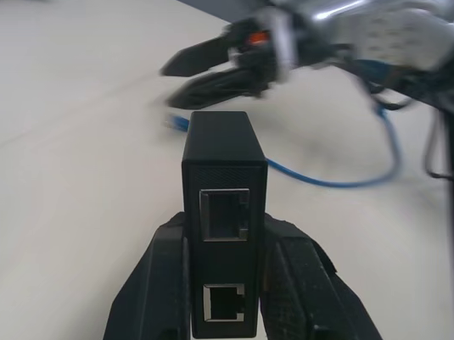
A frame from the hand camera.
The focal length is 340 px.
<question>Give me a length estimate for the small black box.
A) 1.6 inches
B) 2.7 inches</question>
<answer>B</answer>
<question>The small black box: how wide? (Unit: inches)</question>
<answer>0.7 inches</answer>
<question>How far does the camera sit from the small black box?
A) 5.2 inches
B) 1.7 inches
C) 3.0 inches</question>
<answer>C</answer>
